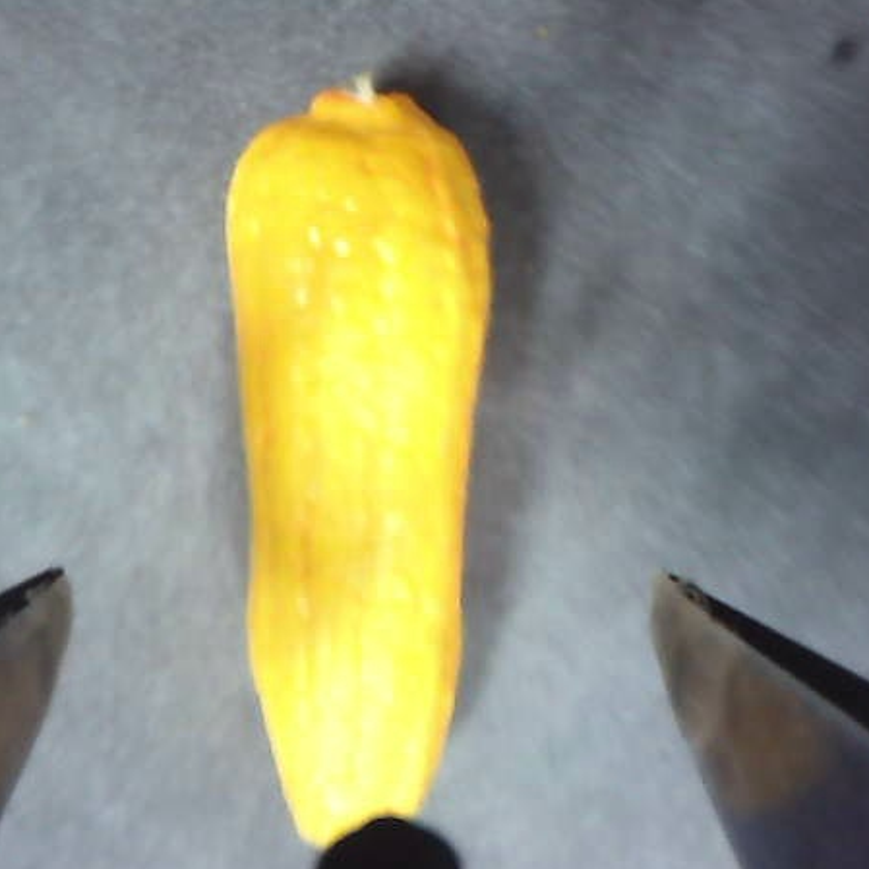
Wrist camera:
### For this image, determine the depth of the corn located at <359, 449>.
About 13.0 centimeters

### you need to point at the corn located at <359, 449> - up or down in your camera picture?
Up

